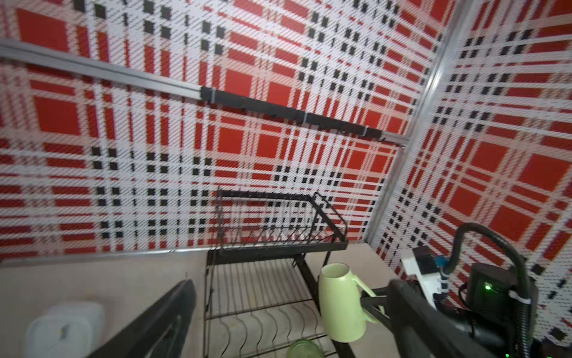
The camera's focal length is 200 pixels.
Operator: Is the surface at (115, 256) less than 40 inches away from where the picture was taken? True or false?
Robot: true
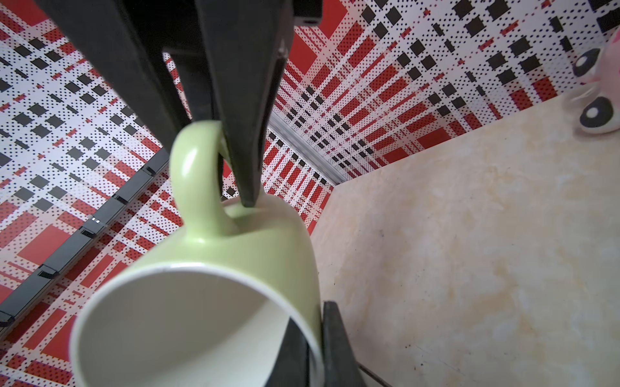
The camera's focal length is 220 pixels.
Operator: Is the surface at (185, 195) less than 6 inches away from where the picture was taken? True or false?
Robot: true
